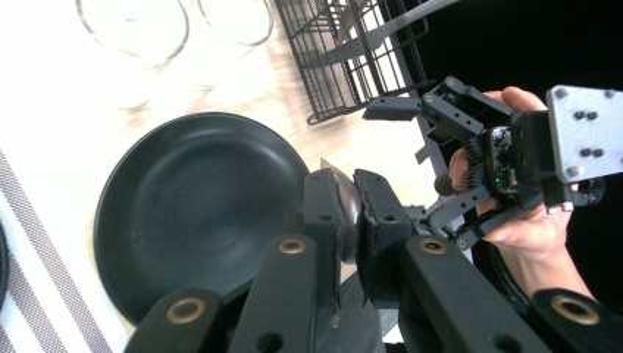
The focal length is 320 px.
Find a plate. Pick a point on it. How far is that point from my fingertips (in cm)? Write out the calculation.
Where the fingertips would meet: pixel (338, 197), depth ≈ 11.4 cm
Plate: pixel (202, 193), depth ≈ 30.5 cm
Ahead = object depth - fingertip depth = 30.5 - 11.4 = 19.1 cm
Right of the fingertips ≈ -11.5 cm
Down from the fingertips ≈ 0.8 cm
Total distance = √(ahead² + right² + down²) = √(19.1² + (-11.5)² + 0.8²) = 22.3 cm
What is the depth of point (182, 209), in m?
0.293
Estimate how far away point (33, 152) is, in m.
0.243
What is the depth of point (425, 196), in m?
0.555
